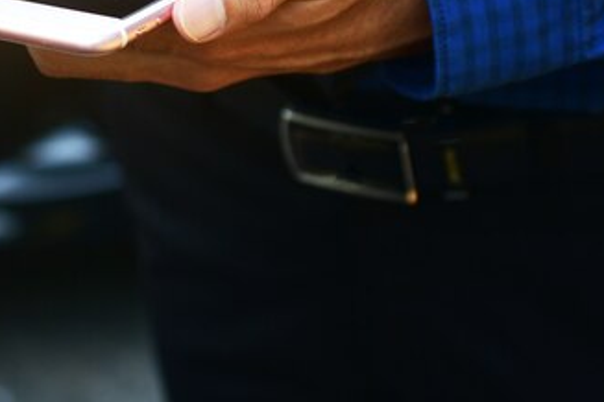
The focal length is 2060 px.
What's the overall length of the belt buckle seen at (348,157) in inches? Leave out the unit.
2.4
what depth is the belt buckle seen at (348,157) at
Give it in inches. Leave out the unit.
34.1
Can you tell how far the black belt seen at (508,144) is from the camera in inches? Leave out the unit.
33.3
